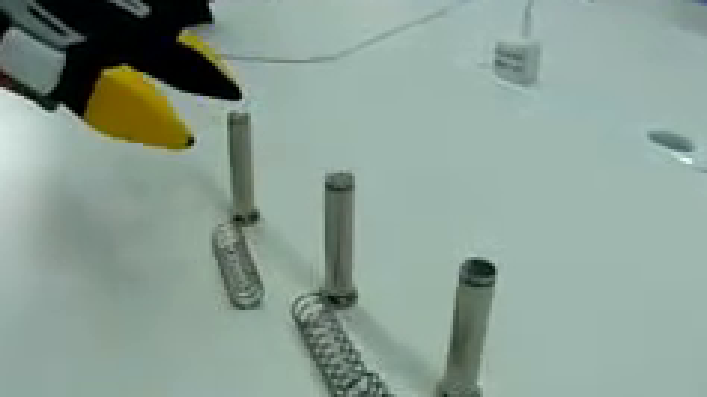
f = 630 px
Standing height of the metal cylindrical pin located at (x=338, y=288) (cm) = 5.6
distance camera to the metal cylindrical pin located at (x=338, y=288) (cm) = 26.0
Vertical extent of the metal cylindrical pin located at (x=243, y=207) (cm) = 5.5
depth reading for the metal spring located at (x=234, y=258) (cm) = 27.6
